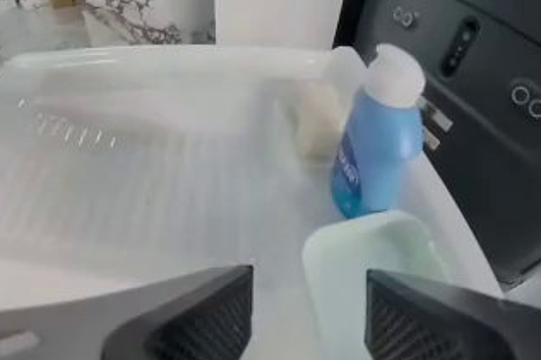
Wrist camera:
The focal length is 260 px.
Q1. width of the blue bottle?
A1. 4 cm

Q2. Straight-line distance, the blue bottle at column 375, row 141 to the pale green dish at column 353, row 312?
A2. 10 cm

